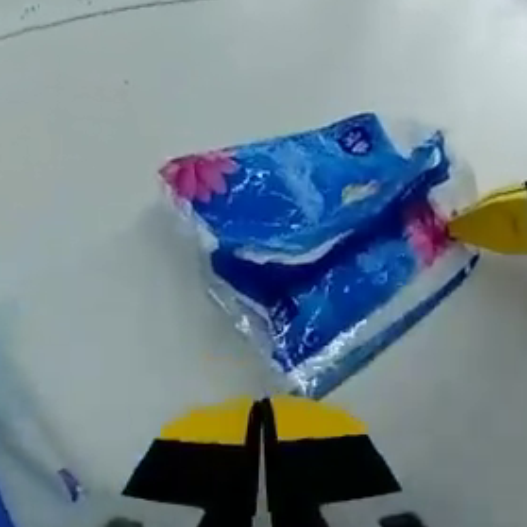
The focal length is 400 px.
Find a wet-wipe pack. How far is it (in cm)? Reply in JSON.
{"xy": [320, 223], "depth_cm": 16.5}
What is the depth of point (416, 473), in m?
0.12
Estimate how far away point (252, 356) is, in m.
0.14
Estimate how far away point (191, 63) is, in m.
0.24
